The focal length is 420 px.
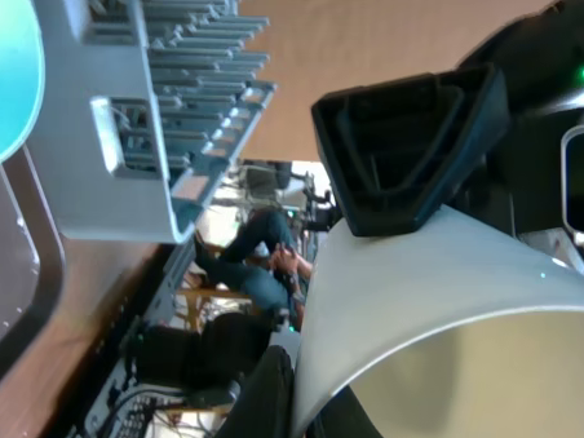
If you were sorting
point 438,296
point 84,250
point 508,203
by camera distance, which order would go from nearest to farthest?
point 438,296, point 508,203, point 84,250

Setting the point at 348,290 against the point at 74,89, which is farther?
the point at 74,89

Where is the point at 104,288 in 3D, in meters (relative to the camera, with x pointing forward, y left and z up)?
(0.419, 0.188, -0.070)

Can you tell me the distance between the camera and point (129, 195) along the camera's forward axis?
326mm

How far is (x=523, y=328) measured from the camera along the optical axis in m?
0.117

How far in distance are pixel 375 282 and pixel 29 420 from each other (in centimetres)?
36.0

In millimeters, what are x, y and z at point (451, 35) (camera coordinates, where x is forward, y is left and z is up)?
(747, -286, 328)

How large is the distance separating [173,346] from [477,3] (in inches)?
28.50

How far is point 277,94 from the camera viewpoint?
0.842 meters

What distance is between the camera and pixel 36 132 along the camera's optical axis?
30.1cm

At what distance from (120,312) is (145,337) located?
0.147 feet

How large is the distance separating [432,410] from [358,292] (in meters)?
0.067

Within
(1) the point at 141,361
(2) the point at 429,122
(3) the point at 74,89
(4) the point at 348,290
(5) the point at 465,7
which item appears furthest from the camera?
(5) the point at 465,7

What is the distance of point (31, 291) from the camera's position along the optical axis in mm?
316

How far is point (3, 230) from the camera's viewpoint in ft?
0.931

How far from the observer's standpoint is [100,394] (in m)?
0.394

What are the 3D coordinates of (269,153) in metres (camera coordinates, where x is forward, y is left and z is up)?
(0.934, 0.050, 0.146)

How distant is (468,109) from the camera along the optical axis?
12.5 cm

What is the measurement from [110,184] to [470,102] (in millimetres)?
275

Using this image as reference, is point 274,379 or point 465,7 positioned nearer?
point 274,379

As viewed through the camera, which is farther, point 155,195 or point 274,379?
point 155,195

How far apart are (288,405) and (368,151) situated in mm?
95

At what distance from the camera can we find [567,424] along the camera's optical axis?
0.108 metres
